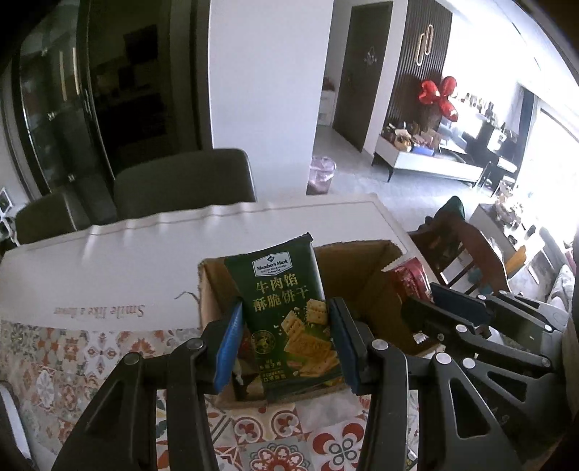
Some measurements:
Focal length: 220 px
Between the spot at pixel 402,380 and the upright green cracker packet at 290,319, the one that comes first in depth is the spot at pixel 402,380.
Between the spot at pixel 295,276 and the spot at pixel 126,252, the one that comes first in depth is the spot at pixel 295,276.
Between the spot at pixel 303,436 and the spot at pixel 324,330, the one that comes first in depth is the spot at pixel 324,330.
